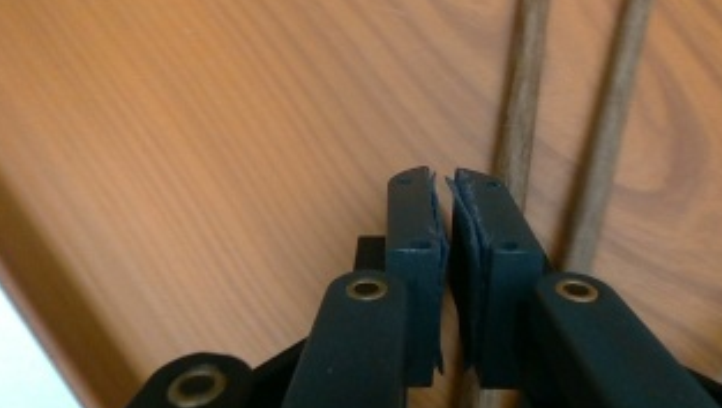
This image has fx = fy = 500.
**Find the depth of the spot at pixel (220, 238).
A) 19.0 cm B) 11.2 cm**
B

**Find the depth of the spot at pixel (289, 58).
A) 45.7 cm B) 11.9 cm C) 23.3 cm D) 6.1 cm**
B

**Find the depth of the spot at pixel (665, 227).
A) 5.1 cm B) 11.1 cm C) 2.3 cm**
B

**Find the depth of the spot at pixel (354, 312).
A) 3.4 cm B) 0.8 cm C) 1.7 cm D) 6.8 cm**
D

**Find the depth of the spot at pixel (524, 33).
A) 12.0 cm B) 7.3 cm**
A

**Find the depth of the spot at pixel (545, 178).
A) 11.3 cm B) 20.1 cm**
A

